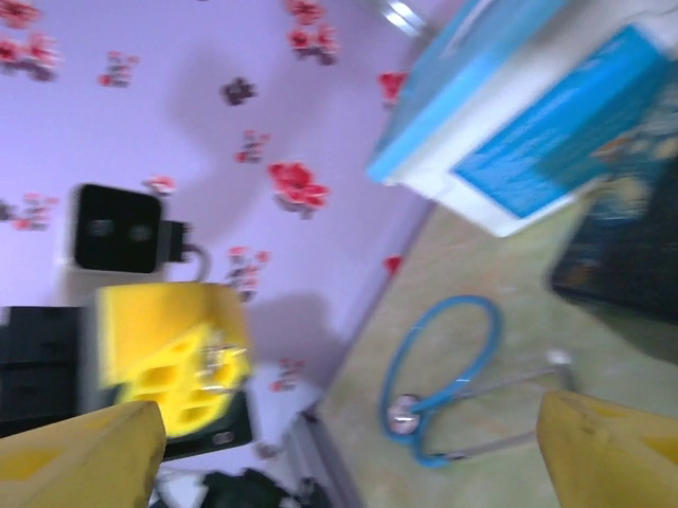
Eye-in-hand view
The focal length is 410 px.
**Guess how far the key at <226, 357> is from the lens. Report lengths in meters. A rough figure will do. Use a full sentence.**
The key at <226, 357> lies at roughly 0.14 m from the camera.

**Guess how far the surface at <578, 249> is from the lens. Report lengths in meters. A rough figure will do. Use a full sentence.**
The surface at <578, 249> lies at roughly 0.25 m from the camera.

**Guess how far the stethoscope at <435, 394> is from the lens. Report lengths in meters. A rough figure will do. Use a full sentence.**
The stethoscope at <435, 394> lies at roughly 0.40 m from the camera.

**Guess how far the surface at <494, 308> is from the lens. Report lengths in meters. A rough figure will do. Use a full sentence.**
The surface at <494, 308> lies at roughly 0.42 m from the camera.

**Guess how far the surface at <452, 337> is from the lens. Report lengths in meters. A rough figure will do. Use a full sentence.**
The surface at <452, 337> lies at roughly 0.47 m from the camera.

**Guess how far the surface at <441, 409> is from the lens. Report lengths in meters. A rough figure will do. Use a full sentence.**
The surface at <441, 409> lies at roughly 0.41 m from the camera.

